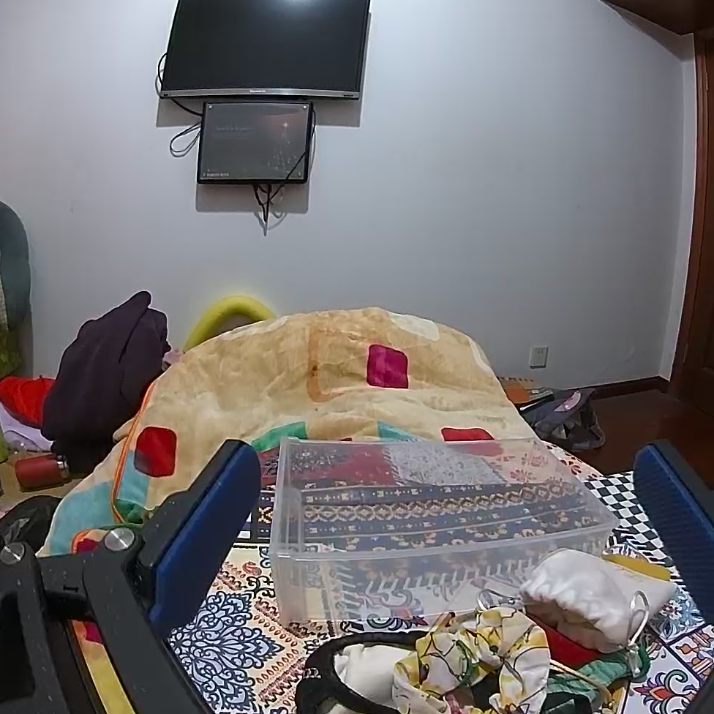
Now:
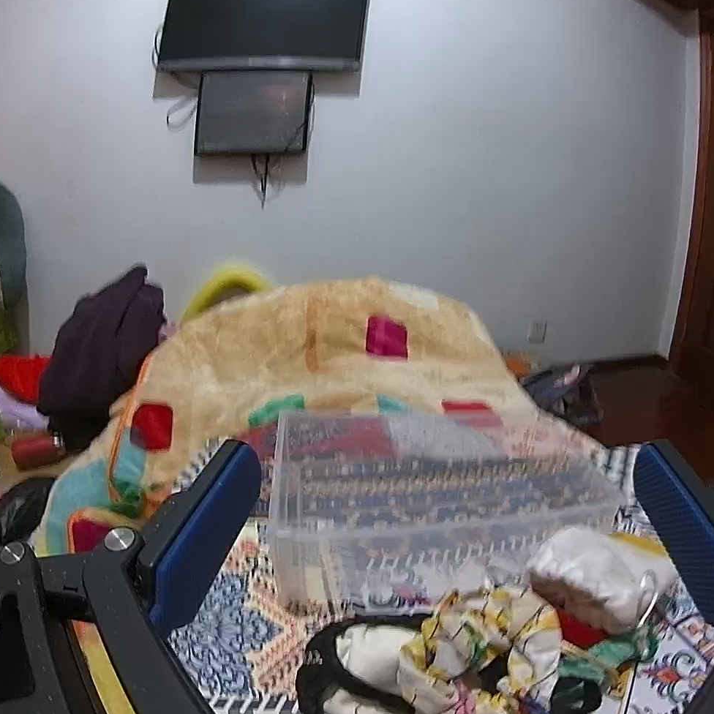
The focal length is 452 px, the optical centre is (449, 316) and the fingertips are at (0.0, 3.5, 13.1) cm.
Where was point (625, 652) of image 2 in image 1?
[617, 671]
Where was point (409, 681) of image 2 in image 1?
[403, 696]
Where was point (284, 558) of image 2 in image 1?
[285, 579]
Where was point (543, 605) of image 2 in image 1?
[533, 624]
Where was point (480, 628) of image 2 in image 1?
[472, 646]
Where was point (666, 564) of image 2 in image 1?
[658, 584]
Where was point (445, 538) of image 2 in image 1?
[442, 562]
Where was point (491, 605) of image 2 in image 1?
[482, 624]
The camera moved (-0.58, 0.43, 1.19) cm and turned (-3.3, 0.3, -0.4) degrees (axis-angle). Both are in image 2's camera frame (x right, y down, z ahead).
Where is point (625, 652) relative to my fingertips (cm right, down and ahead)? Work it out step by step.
Match in image 1: (617, 671)
Lens distortion: too large to triangulate
Estimated depth ≈ 20.9 cm
Right of the camera ≈ 11.1 cm
Down from the camera ≈ 21.2 cm
Offset = (right, down, depth) − fingertips = (11.1, 21.2, 20.9) − (0.0, 3.5, 13.1) = (11.1, 17.7, 7.8) cm
Between the fingers? no
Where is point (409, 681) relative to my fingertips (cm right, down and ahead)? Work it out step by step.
Match in image 1: (403, 696)
Lens distortion: too large to triangulate
Estimated depth ≈ 16.3 cm
Right of the camera ≈ -1.9 cm
Down from the camera ≈ 17.5 cm
Offset = (right, down, depth) − fingertips = (-1.9, 17.5, 16.3) − (0.0, 3.5, 13.1) = (-1.9, 14.0, 3.2) cm
Between the fingers? no
